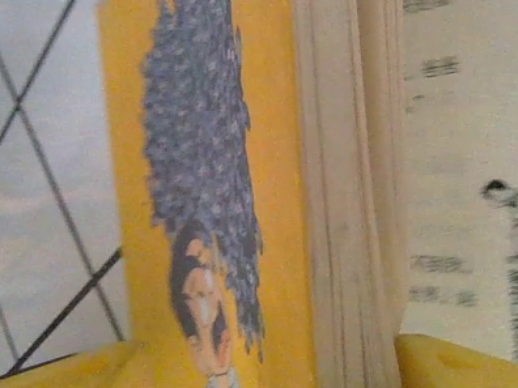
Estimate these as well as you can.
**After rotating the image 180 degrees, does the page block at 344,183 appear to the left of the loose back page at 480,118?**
No

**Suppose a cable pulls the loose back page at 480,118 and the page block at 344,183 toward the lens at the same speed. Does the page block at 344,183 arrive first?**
Yes

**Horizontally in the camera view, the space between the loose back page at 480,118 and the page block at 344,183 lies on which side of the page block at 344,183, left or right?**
Right

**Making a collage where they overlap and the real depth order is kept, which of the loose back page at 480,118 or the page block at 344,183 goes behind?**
The loose back page

